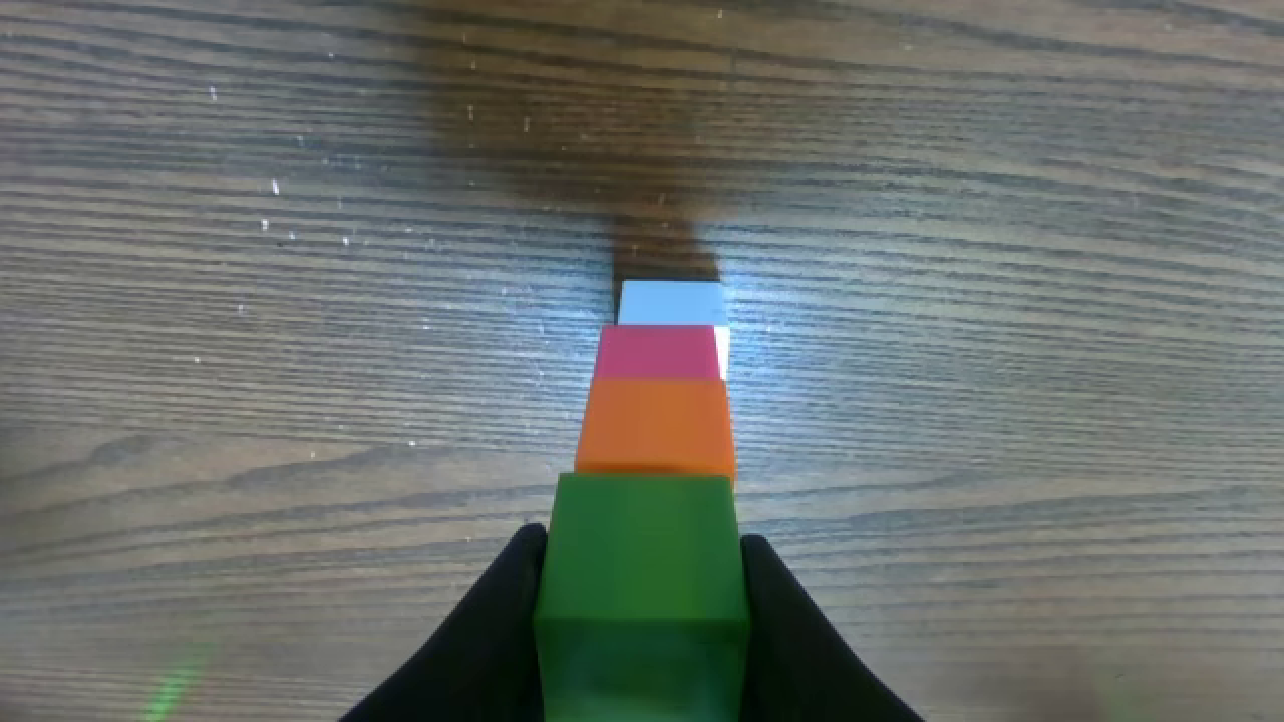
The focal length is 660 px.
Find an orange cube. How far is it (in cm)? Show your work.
Pixel: (657, 420)
Edge pixels: (585, 422), (731, 431)
Size in the image = sqrt((731 - 585)^2 + (431 - 422)^2) = 146 px
True size: about 2.4 cm
Depth = focal length * true size / size in the image = 660 * 2.4 / 146 = 10.8 cm
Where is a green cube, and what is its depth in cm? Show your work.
Pixel: (645, 604)
Edge pixels: (538, 598), (745, 598)
Size in the image = 745 - 538 = 207 px
True size: about 2.4 cm
Depth = focal length * true size / size in the image = 660 * 2.4 / 207 = 7.7 cm
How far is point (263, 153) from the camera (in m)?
0.158
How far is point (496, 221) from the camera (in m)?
0.165
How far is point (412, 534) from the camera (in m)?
0.220
